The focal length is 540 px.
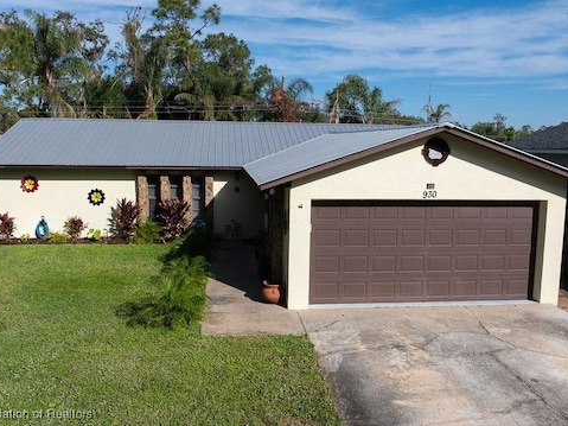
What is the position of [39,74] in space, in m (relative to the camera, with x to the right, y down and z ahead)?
(-16.46, -9.35, 36.47)

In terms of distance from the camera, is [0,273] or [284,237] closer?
[284,237]

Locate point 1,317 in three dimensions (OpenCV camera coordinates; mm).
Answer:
(-5171, 1912, 9920)

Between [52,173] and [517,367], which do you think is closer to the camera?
[517,367]

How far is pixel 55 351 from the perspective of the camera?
8230mm

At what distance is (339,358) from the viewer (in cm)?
811

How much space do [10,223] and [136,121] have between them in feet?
21.3

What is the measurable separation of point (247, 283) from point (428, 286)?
4170mm

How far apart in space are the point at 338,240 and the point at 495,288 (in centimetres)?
346

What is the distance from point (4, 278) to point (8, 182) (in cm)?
572

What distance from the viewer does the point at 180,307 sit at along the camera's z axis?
9456 millimetres

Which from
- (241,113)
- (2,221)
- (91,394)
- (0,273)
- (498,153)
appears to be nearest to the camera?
(91,394)

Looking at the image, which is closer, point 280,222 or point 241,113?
point 280,222

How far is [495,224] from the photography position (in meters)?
11.0

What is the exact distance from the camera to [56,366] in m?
7.71

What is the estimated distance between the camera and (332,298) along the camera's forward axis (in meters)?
10.7

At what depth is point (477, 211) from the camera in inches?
430

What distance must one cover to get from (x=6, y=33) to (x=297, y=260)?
33812 millimetres

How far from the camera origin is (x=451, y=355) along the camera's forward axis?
8.28 meters

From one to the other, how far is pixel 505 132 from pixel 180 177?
173ft

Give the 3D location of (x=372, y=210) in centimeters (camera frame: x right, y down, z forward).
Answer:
(177, -5, 1071)

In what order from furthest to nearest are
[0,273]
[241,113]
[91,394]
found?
[241,113], [0,273], [91,394]

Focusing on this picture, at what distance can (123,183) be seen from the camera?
1787 cm
